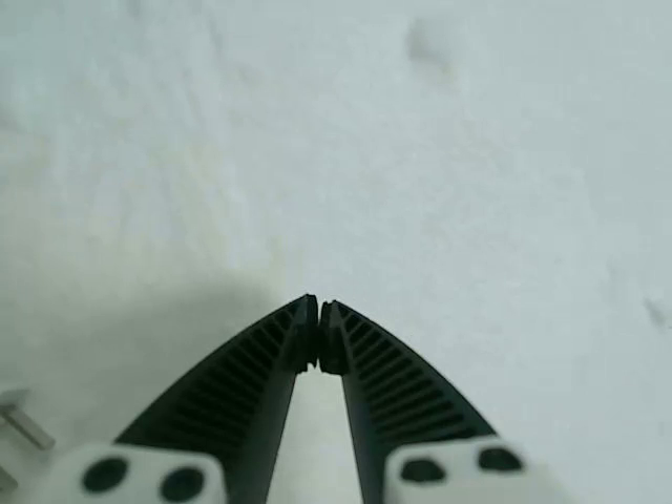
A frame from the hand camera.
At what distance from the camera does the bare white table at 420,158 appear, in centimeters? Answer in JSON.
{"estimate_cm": 15.8}
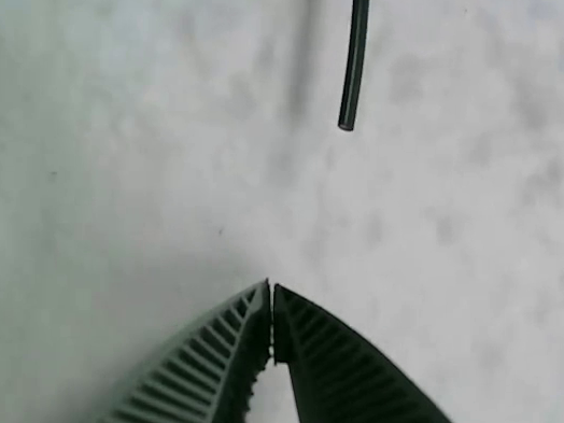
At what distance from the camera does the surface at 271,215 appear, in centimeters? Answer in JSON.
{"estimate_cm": 13.6}
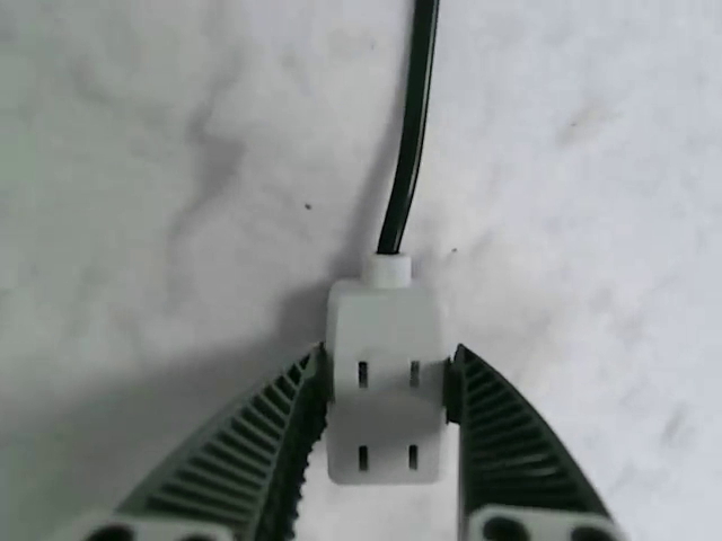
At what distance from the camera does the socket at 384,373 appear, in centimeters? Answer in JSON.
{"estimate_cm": 11.3}
